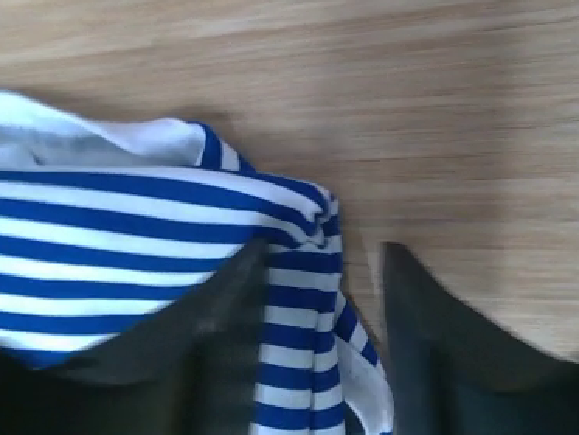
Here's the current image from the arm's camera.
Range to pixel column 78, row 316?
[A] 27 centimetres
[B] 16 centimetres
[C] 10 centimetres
[B] 16 centimetres
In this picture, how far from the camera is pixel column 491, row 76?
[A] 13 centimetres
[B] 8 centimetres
[A] 13 centimetres
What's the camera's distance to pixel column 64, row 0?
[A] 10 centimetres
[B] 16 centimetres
[B] 16 centimetres
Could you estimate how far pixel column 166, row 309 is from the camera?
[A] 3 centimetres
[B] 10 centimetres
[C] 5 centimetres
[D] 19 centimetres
[B] 10 centimetres
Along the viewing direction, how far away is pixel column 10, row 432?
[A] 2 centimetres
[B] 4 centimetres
[B] 4 centimetres
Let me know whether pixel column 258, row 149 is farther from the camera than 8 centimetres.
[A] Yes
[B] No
[A] Yes
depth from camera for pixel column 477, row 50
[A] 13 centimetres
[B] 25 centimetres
[A] 13 centimetres
